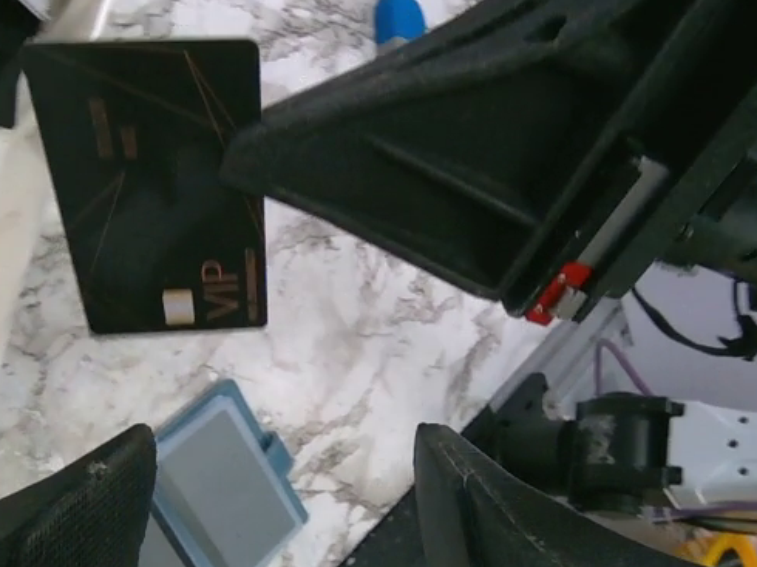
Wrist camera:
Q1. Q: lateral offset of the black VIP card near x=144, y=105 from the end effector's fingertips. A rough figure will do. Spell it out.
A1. left three centimetres

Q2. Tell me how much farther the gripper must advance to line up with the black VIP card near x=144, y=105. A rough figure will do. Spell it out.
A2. six centimetres

